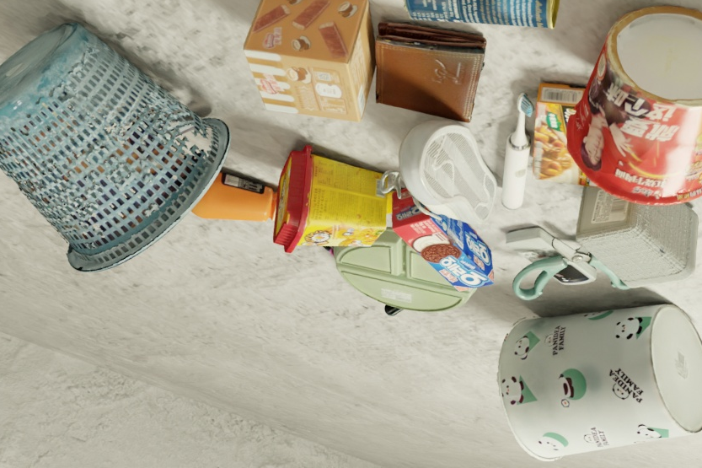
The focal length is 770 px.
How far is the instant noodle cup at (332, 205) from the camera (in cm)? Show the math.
Endpoints: (277, 200), (391, 200)
Actual size ~ 14.2 cm
Apparent size = 391 - 277 = 114 px
Distance = focal length * actual size / apparent size = 770 * 14.2 / 114 = 95.9 cm
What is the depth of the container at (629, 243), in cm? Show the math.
Endpoints: (576, 236), (697, 236)
Actual size ~ 13.6 cm
Apparent size = 697 - 576 = 121 px
Distance = focal length * actual size / apparent size = 770 * 13.6 / 121 = 86.5 cm
